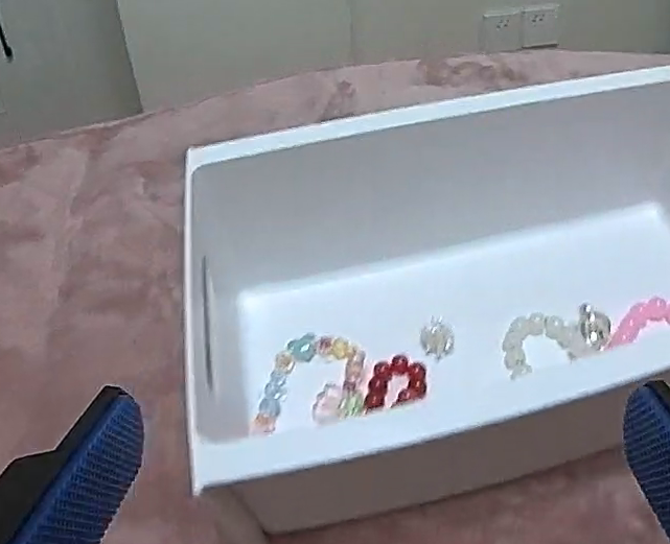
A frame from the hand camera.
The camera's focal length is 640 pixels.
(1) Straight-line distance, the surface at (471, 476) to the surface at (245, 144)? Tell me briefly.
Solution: Best guess: 7.6 inches.
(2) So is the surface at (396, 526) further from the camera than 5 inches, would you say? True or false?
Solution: true
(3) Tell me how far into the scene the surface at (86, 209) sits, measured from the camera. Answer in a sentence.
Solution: I'd say 17.6 inches.
